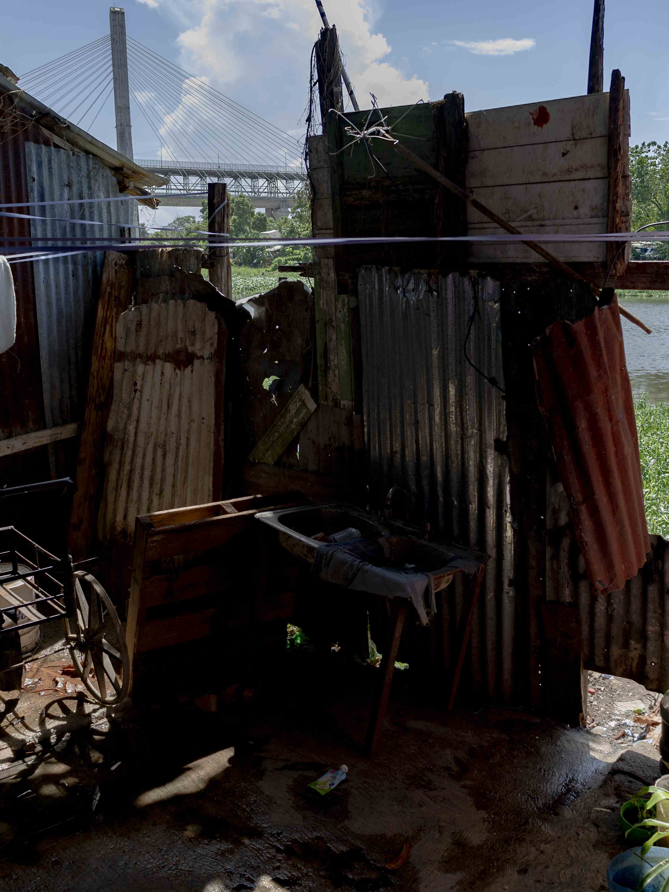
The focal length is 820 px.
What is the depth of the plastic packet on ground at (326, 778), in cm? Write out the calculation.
Opposite edges: (314, 791), (348, 767)
Real size ~ 28.3 cm
Size in pixels = sqrt((348 - 314)**2 + (791 - 767)**2) = 42 px
Distance from the camera = focal length * real size / size in pixels = 820 * 28.3 / 42 = 552.5 cm
